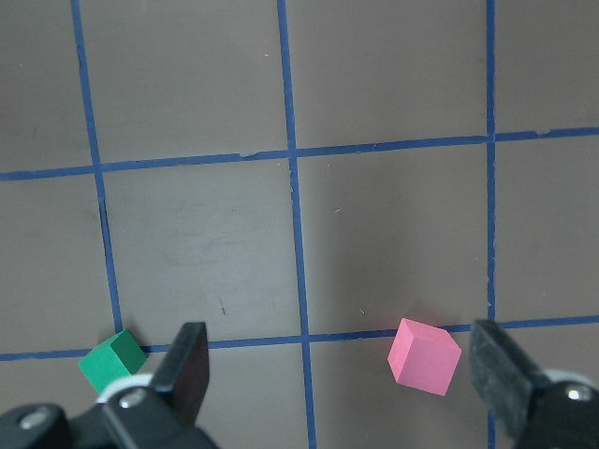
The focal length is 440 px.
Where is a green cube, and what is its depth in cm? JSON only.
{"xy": [117, 357], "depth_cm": 51.7}
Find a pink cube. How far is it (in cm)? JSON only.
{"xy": [425, 354], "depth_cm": 49.5}
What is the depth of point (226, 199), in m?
0.537
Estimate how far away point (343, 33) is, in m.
0.504
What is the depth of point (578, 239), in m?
0.543
